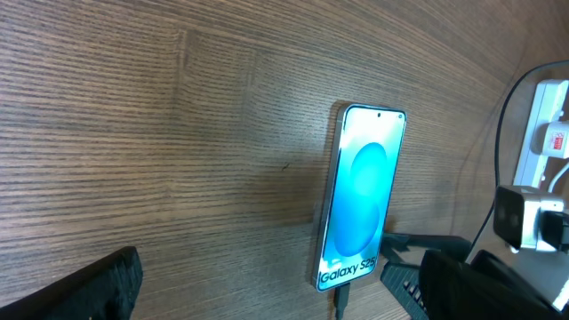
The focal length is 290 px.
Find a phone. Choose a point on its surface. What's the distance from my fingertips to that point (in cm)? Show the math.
Where the fingertips would meet: at (281, 262), depth: about 9.5 cm
Phone: at (370, 125), depth: about 20.7 cm
Forward = object depth - fingertip depth = 20.7 - 9.5 = 11.2 cm
Right of the fingertips: about 6.2 cm
Down from the fingertips: about -5.9 cm
Straight-line distance = sqrt(forward^2 + right^2 + down^2) = sqrt(11.2^2 + 6.2^2 + (-5.9)^2) = 14.1 cm
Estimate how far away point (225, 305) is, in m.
0.182
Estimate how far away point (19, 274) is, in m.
0.116
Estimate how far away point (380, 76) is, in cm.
21.3
